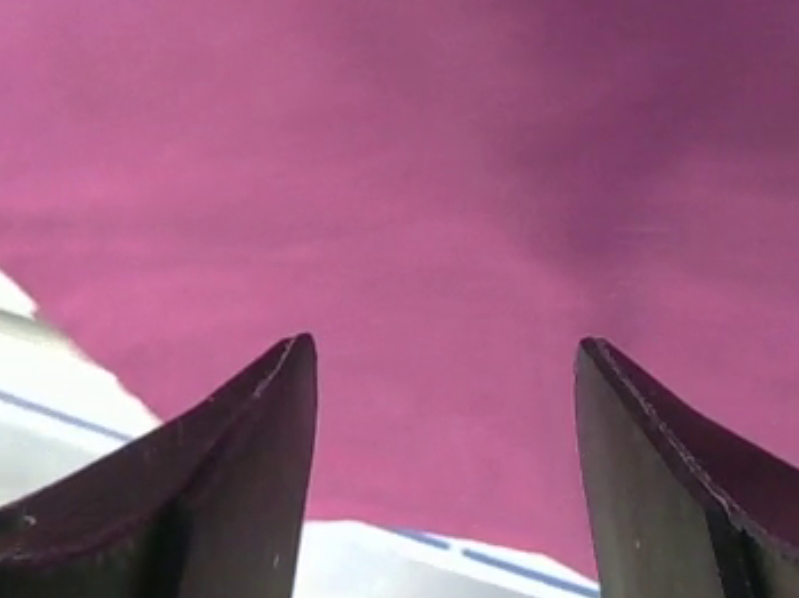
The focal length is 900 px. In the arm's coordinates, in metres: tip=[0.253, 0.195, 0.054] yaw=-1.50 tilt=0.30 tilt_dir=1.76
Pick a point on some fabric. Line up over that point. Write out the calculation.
Fabric: pixel (450, 28)
Where the gripper would land: (512, 165)
Offset right in the image ≈ -0.013 m
Offset up in the image ≈ 0.031 m
Image right, in the arm's axes = (cos(yaw), sin(yaw)) = (cos(-1.50), sin(-1.50)) = (0.071, -0.997)
Image up, in the arm's axes = (-sin(yaw), cos(yaw)) = (0.997, 0.071)
Move = offset right * image right + offset up * image up = -0.013 * (0.071, -0.997) + 0.031 * (0.997, 0.071) = (0.030, 0.015) m
Goal = tip + move = (0.253, 0.195) + (0.030, 0.015) = (0.283, 0.210) m
Length of the move = sqrt(0.030^2 + 0.015^2) = 0.034 m
Lined up before the move (within 0.02 m)? 0.034 >= 0.02, so no
